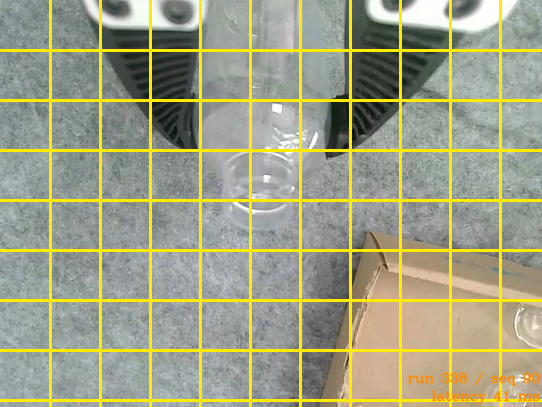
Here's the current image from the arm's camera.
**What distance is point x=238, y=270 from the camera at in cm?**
23.5 cm

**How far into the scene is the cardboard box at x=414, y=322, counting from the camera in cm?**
23.1 cm

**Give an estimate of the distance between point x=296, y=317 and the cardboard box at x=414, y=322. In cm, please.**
7.1 cm

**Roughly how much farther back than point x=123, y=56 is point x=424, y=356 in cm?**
14.8 cm

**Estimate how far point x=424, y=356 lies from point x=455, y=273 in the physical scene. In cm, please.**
9.6 cm

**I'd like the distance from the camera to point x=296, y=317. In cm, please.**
23.9 cm

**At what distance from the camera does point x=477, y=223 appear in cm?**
21.3 cm

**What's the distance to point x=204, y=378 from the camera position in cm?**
26.0 cm

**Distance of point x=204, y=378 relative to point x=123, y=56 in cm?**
23.0 cm

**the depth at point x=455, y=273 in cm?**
16.6 cm

